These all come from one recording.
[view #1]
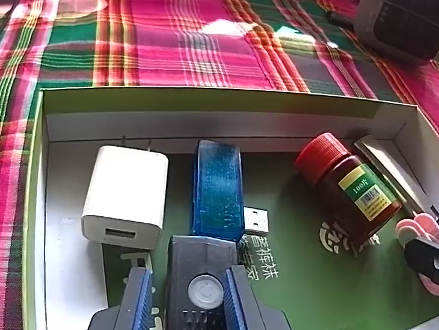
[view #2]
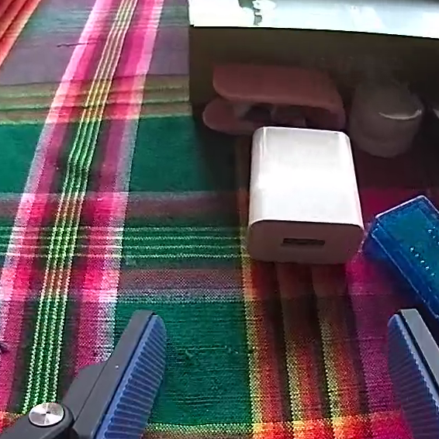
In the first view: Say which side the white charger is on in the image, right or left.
left

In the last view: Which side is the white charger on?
right

